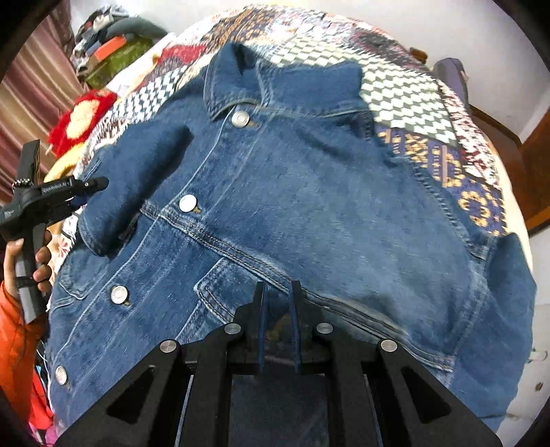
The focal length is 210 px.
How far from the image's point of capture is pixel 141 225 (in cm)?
17.2

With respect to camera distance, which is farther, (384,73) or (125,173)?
(384,73)

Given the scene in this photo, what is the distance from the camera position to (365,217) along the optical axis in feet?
0.515

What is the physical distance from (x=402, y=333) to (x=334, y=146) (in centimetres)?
16.4

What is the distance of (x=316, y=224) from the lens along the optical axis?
160 mm

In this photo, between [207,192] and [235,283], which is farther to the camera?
[207,192]

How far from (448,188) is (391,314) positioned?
0.456 ft

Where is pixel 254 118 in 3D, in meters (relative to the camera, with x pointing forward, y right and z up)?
(0.189, -0.024, 0.114)

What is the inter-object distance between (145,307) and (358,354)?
147 mm

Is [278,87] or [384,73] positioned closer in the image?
[278,87]

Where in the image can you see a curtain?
(31,86)

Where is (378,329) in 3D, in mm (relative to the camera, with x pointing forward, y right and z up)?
(119, 67, -65)

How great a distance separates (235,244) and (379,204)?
12.0 cm

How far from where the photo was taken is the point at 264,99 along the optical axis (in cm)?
19.0

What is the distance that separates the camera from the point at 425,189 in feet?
0.514

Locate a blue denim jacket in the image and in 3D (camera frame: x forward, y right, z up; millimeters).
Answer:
[309, 192], at (169, 26, 32)

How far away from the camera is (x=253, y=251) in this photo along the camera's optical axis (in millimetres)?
156

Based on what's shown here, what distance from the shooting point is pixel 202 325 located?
0.126 m

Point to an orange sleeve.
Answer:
(13, 336)

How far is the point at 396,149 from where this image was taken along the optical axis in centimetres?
18.3

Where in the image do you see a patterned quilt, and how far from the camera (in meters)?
(406, 93), 0.212 meters
